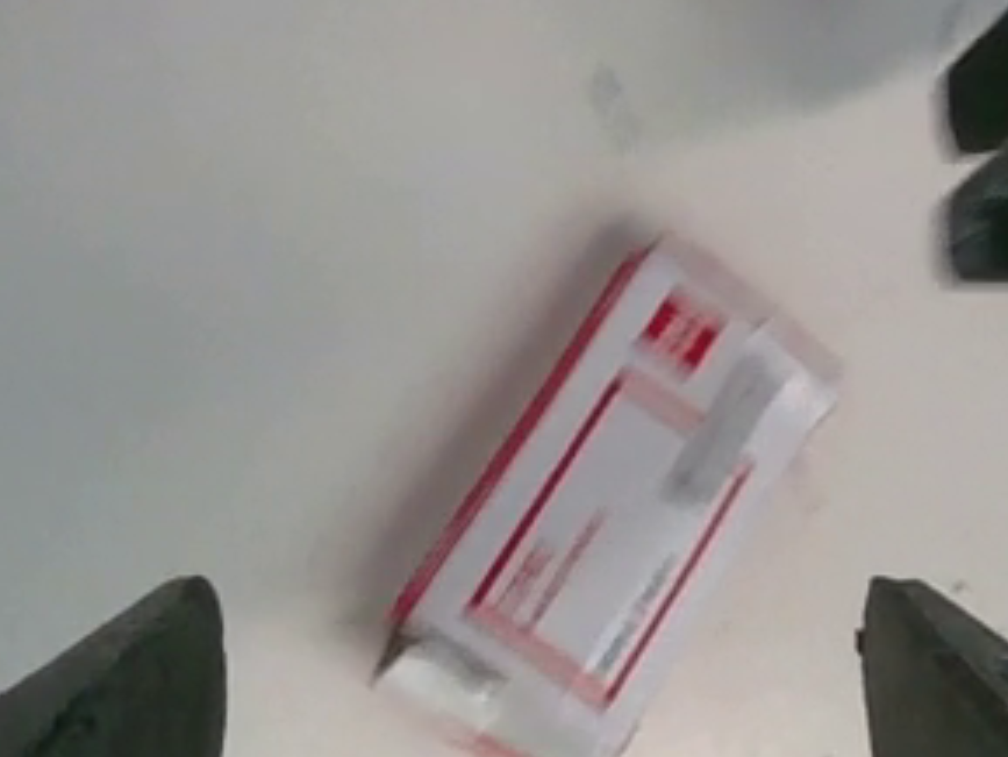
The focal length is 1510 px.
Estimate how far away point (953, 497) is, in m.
0.266
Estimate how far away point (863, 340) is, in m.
0.258
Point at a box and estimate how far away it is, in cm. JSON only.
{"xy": [566, 577], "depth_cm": 21.5}
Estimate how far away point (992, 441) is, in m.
0.270
